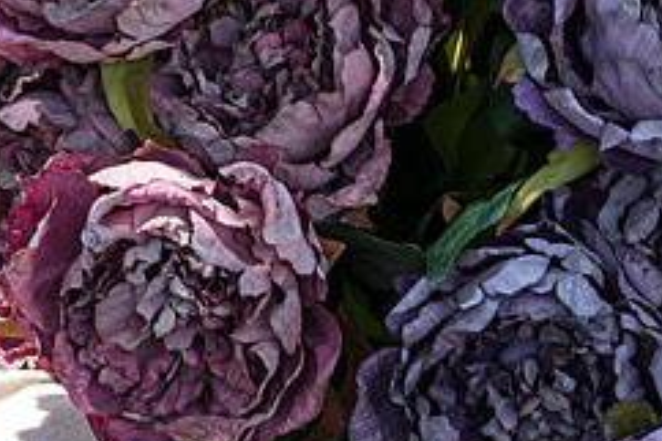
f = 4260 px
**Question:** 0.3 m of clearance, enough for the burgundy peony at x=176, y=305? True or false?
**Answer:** true

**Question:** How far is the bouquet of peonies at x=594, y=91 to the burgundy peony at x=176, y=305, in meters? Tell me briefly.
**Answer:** 0.16 m

